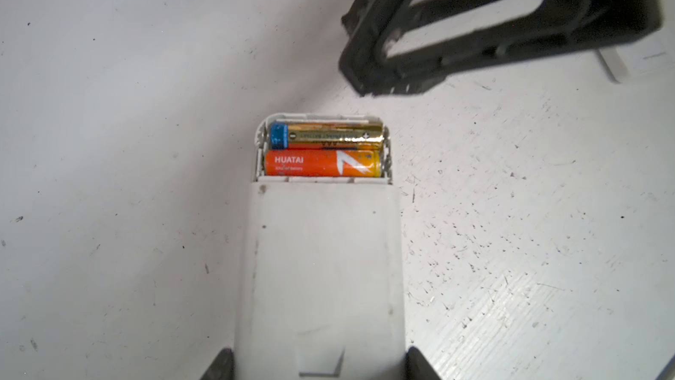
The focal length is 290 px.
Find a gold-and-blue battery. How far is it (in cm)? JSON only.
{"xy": [291, 135], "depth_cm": 11.1}
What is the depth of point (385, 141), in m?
0.11
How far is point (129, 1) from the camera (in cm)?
32.3
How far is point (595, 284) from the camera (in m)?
0.22
